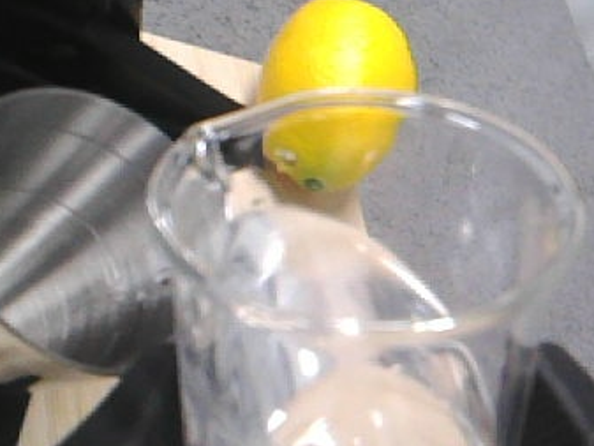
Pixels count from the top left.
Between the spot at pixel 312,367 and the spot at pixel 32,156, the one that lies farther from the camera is the spot at pixel 32,156.
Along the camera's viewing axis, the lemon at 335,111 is 136mm out.
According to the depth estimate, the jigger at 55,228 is 152mm from the camera.
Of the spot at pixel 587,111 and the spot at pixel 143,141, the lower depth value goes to the spot at pixel 143,141.
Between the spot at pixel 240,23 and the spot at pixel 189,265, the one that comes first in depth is the spot at pixel 189,265.
